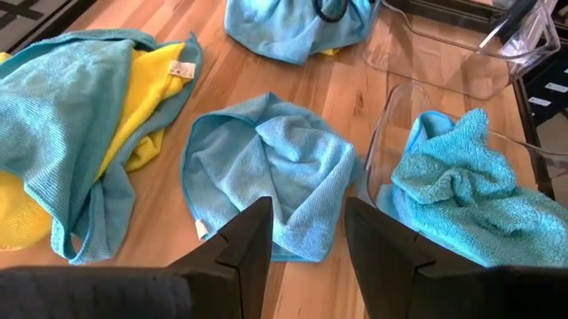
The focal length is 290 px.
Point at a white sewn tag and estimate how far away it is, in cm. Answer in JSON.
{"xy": [182, 69], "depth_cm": 37.4}
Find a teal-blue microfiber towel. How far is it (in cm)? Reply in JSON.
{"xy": [279, 27], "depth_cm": 46.6}
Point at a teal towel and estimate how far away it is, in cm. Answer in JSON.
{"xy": [493, 221], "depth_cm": 28.0}
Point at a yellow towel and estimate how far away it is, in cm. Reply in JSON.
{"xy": [153, 84], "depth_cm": 35.4}
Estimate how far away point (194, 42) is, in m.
0.43
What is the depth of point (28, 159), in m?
0.26
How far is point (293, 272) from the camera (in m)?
0.30
